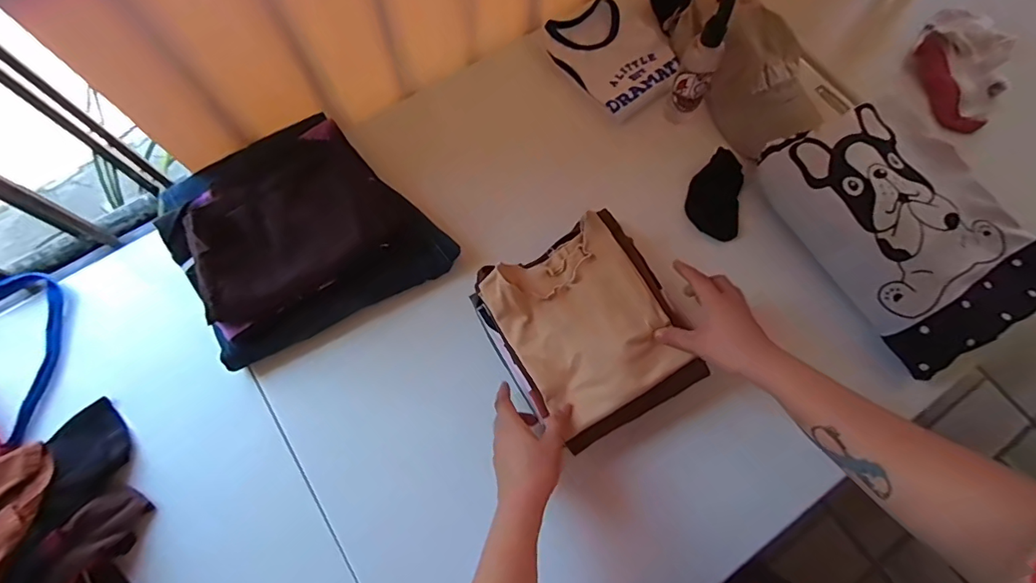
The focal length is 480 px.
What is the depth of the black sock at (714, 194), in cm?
65.6
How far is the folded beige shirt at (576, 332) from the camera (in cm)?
53.7
